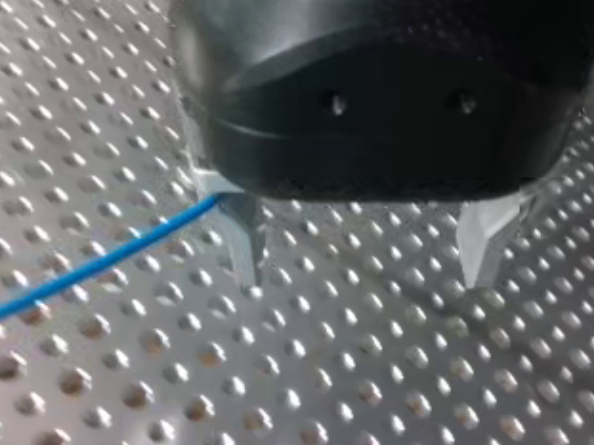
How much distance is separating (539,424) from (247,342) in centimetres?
12.1

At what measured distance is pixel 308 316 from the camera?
228 mm

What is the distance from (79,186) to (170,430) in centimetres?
10.5

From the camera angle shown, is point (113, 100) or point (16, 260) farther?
point (113, 100)

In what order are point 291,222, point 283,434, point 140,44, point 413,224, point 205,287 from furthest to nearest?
1. point 140,44
2. point 413,224
3. point 291,222
4. point 205,287
5. point 283,434

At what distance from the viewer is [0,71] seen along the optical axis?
0.260 m

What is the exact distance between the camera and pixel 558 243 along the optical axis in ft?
0.976

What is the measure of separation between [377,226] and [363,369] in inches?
2.90

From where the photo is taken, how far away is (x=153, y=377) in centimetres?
19.6

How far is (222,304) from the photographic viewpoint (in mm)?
220

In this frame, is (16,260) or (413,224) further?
(413,224)

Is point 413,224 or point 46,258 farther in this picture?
point 413,224

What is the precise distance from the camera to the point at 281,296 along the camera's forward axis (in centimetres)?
23.0

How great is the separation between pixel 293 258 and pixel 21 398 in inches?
4.34

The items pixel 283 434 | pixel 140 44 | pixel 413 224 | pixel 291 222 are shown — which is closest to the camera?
pixel 283 434

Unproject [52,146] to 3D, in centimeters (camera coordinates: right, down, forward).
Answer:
(-10.0, -3.1, 24.3)

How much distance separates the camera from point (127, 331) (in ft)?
0.667

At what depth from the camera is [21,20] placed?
0.929 ft

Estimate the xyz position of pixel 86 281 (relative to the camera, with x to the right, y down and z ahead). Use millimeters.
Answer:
(-75, 21, 210)

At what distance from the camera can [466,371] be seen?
0.233 meters

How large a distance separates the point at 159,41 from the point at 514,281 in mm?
214

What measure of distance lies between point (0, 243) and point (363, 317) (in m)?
0.138

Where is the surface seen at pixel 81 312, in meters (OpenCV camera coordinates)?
(-0.074, 0.031, 0.203)
